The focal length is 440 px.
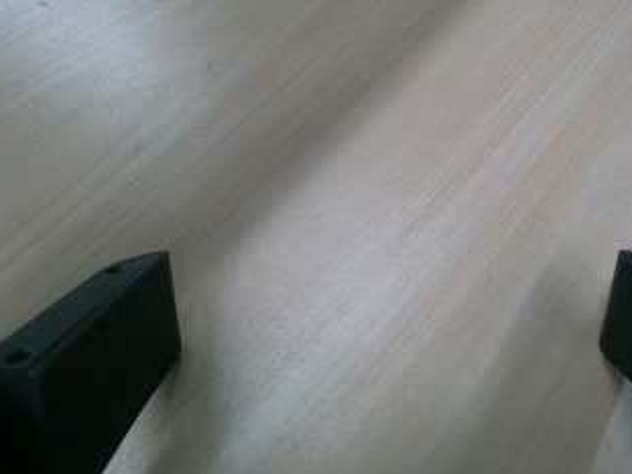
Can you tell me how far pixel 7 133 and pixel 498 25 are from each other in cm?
17.8

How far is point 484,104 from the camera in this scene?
0.484 feet

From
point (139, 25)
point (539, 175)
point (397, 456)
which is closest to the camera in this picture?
point (397, 456)

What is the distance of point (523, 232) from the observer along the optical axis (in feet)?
0.408

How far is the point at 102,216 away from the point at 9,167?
0.038 meters

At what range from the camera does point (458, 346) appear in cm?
11.1

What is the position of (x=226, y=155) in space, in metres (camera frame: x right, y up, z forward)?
(-0.028, 0.026, 0.141)

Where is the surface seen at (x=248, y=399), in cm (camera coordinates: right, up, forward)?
(-1.6, -3.9, 10.8)

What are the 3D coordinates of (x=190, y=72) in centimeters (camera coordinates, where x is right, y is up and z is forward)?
(-4.4, 5.8, 15.8)

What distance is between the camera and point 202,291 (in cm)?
12.1

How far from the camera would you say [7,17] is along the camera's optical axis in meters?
0.177

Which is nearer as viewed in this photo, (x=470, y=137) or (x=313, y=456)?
(x=313, y=456)

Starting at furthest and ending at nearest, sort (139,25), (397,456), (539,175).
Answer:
(139,25) → (539,175) → (397,456)

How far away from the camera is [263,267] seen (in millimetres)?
124

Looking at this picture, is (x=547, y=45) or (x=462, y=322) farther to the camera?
(x=547, y=45)

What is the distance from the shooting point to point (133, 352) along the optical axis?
3.14 inches

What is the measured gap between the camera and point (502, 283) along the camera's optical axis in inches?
4.63

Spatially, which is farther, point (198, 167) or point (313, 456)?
point (198, 167)

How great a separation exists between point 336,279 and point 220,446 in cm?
4.9

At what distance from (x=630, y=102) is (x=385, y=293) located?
0.372ft

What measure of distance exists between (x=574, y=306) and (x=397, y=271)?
48 mm

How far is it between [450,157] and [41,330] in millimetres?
116

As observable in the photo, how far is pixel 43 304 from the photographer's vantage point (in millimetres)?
121
